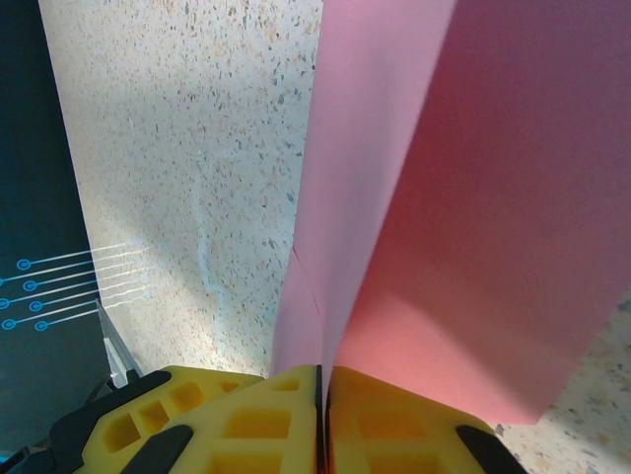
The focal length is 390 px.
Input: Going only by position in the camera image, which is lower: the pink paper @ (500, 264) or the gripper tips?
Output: the gripper tips
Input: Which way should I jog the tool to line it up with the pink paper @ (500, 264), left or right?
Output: right
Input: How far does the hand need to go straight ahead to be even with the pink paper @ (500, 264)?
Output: approximately 0.006 m
